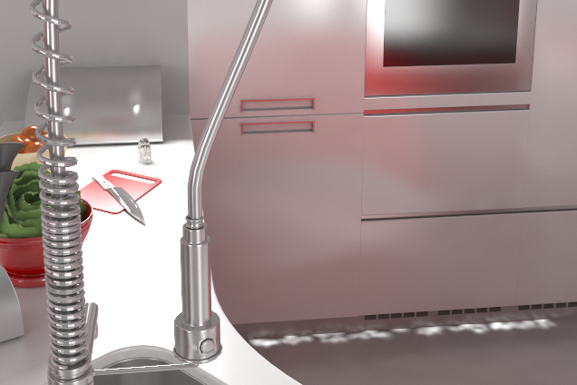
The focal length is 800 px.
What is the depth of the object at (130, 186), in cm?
201.4
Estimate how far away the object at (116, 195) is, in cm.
196.1
